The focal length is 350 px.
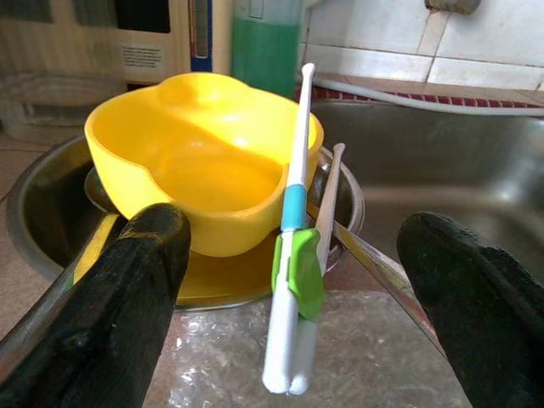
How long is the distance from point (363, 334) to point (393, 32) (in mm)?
460

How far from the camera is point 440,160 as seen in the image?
486 millimetres

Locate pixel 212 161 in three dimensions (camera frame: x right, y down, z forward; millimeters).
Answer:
(-37, -24, 201)

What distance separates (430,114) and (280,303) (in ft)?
1.400

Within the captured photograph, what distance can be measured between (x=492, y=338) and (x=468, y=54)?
1.810 feet

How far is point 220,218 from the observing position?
104mm

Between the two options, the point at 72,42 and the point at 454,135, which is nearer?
the point at 72,42

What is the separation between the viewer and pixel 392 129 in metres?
0.447

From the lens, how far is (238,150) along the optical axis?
0.208 m

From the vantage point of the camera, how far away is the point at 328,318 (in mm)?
130

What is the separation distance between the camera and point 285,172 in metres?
0.130

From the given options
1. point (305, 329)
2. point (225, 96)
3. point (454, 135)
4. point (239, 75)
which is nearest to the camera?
point (305, 329)

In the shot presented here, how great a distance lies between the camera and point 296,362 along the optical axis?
8.4 cm

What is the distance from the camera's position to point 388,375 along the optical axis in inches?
4.56

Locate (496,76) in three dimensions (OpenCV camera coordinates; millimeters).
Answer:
(342, -193, 523)

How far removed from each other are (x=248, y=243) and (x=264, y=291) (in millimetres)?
17

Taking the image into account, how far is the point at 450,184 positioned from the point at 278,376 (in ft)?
1.684

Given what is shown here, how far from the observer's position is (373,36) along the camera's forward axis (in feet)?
1.529

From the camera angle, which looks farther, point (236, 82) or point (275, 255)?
point (236, 82)

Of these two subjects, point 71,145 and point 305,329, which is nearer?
point 305,329

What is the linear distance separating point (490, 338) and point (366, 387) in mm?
59

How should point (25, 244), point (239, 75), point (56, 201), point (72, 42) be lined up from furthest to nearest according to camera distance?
point (239, 75) → point (72, 42) → point (56, 201) → point (25, 244)

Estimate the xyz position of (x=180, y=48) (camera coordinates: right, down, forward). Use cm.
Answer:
(-7.8, -12.7, 28.0)
